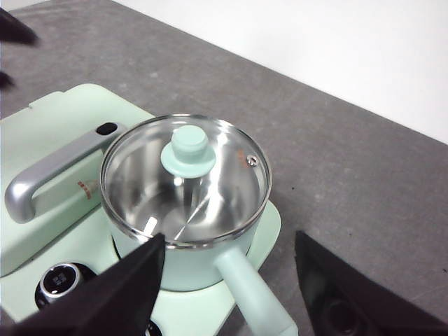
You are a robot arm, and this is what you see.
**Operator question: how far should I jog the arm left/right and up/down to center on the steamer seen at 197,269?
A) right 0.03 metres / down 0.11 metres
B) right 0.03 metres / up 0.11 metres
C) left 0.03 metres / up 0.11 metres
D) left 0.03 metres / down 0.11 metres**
D

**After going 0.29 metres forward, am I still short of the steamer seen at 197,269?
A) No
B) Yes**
A

